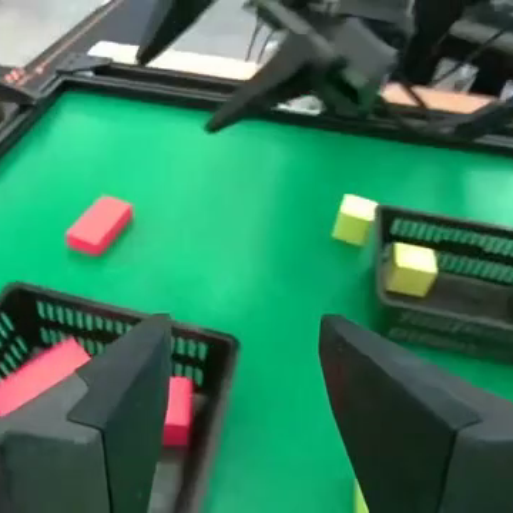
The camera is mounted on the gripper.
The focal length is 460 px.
How far the fingers are from the pink-red bar at (x=91, y=234)? Give it in centimeters. Answer: 31.5 cm
For the pale yellow block at (x=358, y=207), what's the left/right correction for the gripper? Give it in centimeters. Answer: 13.3 cm right
please estimate depth for the pale yellow block at (x=358, y=207)
Give it in centimeters. Answer: 42.5 cm
